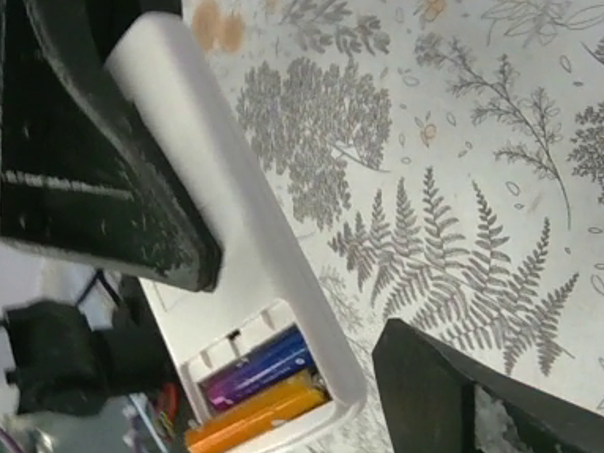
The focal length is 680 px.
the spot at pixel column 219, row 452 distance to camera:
18.8 cm.
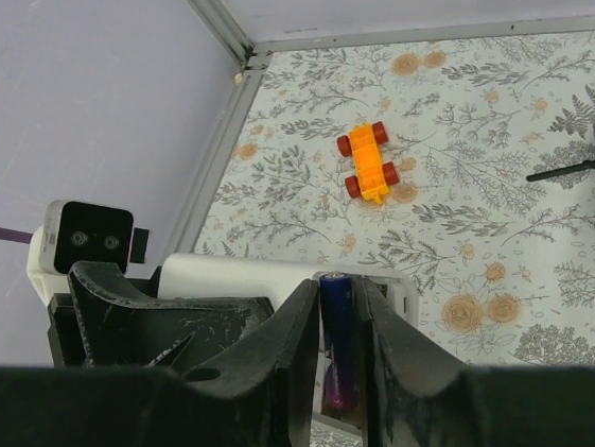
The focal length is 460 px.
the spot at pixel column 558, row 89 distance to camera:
50.7 cm.
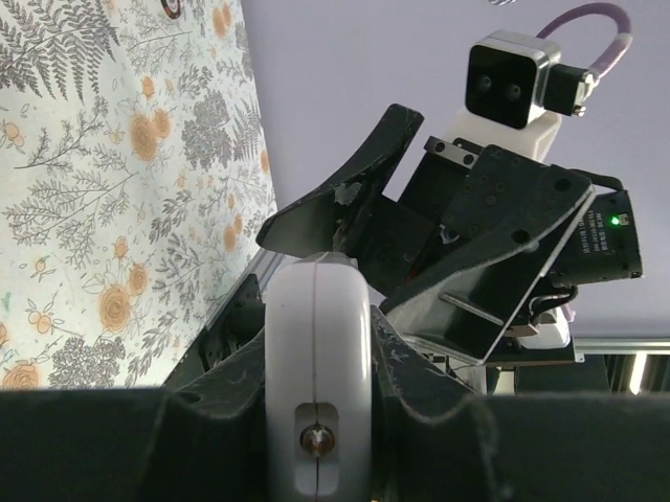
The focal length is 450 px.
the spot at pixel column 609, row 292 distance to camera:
85.7 cm.
